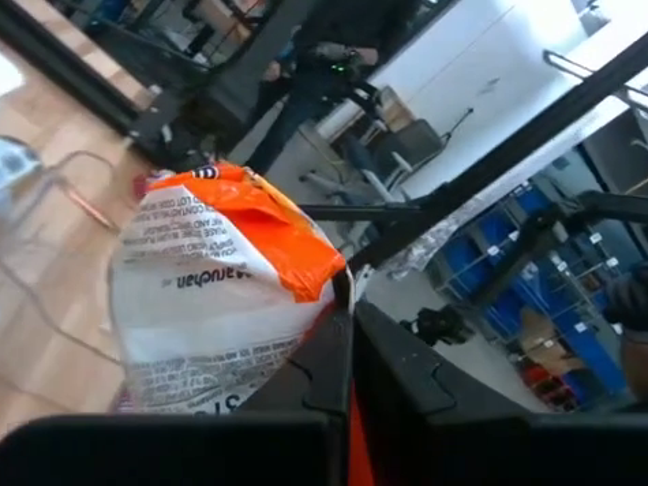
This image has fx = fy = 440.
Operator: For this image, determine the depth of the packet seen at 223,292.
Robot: I'd estimate 10.9 cm.
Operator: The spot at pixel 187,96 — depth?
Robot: Approximately 60.8 cm.
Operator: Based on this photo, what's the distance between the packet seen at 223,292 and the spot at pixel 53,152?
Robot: ~49.2 cm
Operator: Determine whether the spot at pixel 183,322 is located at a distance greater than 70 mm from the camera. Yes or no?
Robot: yes
